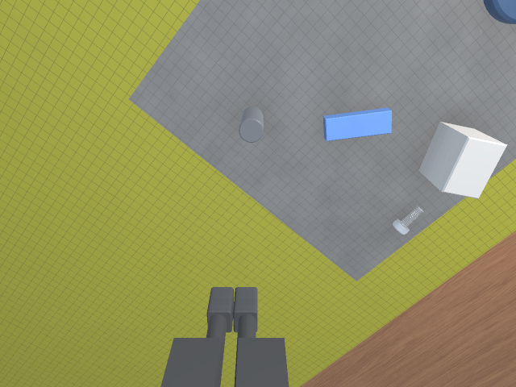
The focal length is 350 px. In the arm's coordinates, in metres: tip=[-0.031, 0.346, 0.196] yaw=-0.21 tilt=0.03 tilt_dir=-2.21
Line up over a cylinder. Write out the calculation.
Cylinder: at (251, 125)
Spot straight below the gripper: (249, 142)
Offset right in the picture ≈ 0.003 m
Offset up in the picture ≈ 0.019 m
Picture right, in the arm's axes = (cos(yaw), sin(yaw)) = (cos(-0.21), sin(-0.21)) = (0.978, -0.208)
Picture up, in the arm's axes = (-sin(yaw), cos(yaw)) = (0.208, 0.978)
Move = offset right × picture right + offset up × picture up = 0.003 × (0.978, -0.208) + 0.019 × (0.208, 0.978) = (0.007, 0.018) m
New position = tip + move = (-0.031, 0.346) + (0.007, 0.018) = (-0.024, 0.364) m
Length of the move = √(0.007² + 0.018²) = 0.019 m
Lined up to begin with (within 0.02 m)? 0.019 < 0.02, so yes
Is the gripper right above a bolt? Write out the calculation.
Bolt: at (407, 221)
Spot straight below the gripper: (249, 142)
Offset right in the picture ≈ 0.220 m
Offset up in the picture ≈ -0.128 m
Picture right, in the arm's axes = (cos(yaw), sin(yaw)) = (cos(-0.21), sin(-0.21)) = (0.978, -0.208)
Picture up, in the arm's axes = (-sin(yaw), cos(yaw)) = (0.208, 0.978)
Move = offset right × picture right + offset up × picture up = 0.220 × (0.978, -0.208) + (-0.128) × (0.208, 0.978) = (0.189, -0.171) m
New position = tip + move = (-0.031, 0.346) + (0.189, -0.171) = (0.158, 0.175) m
Length of the move = √(0.189² + (-0.171)²) = 0.255 m
Lined up (within 0.02 m)? 0.255 ≥ 0.02, so no
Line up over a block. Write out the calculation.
Block: at (357, 124)
Spot straight below the gripper: (249, 142)
Offset right in the picture ≈ 0.132 m
Offset up in the picture ≈ 0.009 m
Picture right, in the arm's axes = (cos(yaw), sin(yaw)) = (cos(-0.21), sin(-0.21)) = (0.978, -0.208)
Picture up, in the arm's axes = (-sin(yaw), cos(yaw)) = (0.208, 0.978)
Move = offset right × picture right + offset up × picture up = 0.132 × (0.978, -0.208) + 0.009 × (0.208, 0.978) = (0.131, -0.019) m
New position = tip + move = (-0.031, 0.346) + (0.131, -0.019) = (0.100, 0.327) m
Length of the move = √(0.131² + (-0.019)²) = 0.132 m
Lined up to begin with (within 0.02 m)? 0.132 ≥ 0.02, so no
